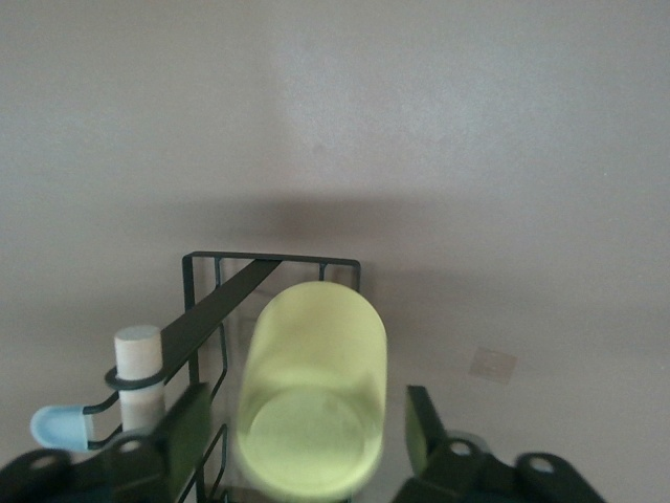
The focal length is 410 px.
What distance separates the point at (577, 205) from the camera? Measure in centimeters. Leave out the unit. 26.7
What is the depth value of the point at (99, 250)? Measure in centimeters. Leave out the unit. 31.3
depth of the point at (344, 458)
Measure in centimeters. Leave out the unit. 15.6
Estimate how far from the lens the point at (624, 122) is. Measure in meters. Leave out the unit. 0.254
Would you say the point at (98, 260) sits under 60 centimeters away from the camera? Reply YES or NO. YES.
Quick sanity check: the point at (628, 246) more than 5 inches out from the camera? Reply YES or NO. YES.
